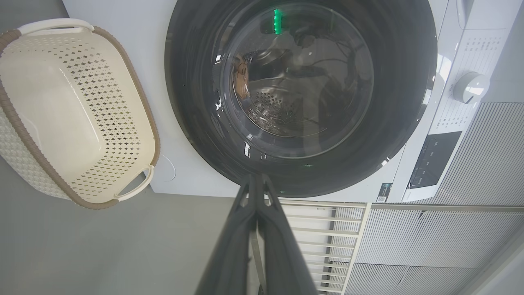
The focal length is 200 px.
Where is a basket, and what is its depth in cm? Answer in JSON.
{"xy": [80, 146], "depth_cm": 40.9}
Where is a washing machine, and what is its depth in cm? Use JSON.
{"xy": [315, 92], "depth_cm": 39.4}
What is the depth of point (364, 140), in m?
0.392
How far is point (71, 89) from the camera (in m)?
0.389
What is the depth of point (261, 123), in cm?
44.8
